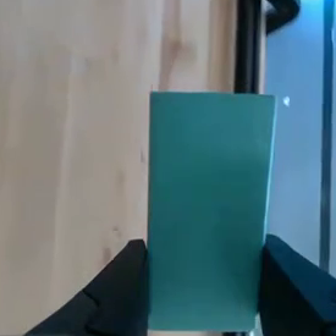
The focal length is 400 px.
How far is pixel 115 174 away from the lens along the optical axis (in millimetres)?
360

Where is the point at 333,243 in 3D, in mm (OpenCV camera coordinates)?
(787, 363, 1890)

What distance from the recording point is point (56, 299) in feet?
1.051

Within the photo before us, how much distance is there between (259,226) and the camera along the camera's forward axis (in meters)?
0.094

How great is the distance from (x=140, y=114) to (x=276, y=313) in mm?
321

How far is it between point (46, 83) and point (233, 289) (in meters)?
0.283

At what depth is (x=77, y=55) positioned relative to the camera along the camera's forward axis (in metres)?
0.351

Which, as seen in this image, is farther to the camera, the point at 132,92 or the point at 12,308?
the point at 132,92

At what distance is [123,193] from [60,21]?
15.9cm

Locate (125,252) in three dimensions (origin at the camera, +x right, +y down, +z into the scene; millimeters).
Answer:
(-10, 21, 96)

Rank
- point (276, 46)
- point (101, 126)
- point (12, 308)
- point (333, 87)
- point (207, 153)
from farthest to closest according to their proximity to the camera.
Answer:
point (333, 87)
point (276, 46)
point (101, 126)
point (12, 308)
point (207, 153)

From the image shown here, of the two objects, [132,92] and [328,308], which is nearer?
[328,308]

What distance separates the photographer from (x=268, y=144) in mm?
92

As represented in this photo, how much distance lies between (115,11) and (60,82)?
0.091 m

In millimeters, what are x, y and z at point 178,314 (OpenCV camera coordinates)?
(3, 37, 97)

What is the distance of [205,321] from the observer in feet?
0.319

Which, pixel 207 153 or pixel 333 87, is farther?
pixel 333 87

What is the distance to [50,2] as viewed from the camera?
13.44 inches

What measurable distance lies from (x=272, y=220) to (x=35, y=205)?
58.10 inches

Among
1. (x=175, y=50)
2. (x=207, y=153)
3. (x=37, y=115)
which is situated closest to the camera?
(x=207, y=153)

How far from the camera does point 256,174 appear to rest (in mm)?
92

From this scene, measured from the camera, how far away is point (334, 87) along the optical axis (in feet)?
6.514

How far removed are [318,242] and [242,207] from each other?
1.899 meters
